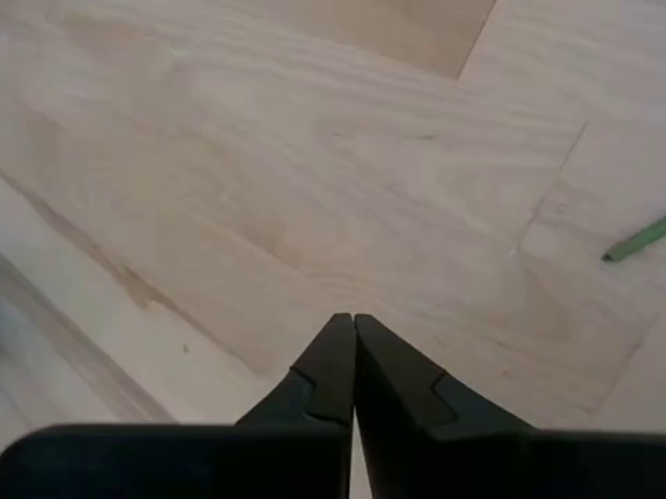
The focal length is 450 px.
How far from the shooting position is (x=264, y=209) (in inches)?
7.77

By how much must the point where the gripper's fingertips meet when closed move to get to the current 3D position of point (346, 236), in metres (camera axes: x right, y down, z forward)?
(0.000, -0.025, 0.071)

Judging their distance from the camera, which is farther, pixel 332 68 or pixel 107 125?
pixel 107 125

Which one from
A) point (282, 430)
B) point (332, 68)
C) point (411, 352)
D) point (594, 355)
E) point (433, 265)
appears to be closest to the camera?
point (282, 430)

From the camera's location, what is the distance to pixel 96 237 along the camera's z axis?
9.50 inches

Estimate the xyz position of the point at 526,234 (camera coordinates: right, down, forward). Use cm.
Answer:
(6.5, -0.5, 15.4)

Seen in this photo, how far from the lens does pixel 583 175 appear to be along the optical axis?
148mm

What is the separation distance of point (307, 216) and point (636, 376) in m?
0.12

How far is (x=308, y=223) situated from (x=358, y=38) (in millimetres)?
79

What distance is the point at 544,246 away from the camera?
151 millimetres

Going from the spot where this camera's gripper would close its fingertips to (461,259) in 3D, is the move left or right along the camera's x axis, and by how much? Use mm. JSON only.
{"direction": "right", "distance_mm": 40}

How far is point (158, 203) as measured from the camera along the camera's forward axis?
22.4 centimetres

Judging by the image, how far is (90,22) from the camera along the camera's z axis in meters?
0.26

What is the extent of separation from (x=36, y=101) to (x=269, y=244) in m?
0.20

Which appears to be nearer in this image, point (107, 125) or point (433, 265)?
point (433, 265)

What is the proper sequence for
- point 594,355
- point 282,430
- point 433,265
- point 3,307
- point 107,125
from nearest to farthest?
point 282,430, point 594,355, point 433,265, point 107,125, point 3,307

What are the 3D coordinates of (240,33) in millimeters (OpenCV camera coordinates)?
(-44, -102, 209)

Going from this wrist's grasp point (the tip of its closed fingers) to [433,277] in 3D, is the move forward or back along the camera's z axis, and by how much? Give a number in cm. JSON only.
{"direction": "forward", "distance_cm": 5.6}

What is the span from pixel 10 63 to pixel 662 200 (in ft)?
1.20

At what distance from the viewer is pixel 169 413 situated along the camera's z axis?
0.21m

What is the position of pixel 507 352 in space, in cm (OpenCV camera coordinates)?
(5.9, 3.5, 15.4)

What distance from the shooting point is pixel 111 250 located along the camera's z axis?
236mm

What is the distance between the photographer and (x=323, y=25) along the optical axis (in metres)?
0.19

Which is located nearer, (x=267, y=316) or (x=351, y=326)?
(x=351, y=326)

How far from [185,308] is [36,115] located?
17.1 cm

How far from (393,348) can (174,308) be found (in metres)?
0.16

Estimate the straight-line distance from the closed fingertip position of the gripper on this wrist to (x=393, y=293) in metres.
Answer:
0.06
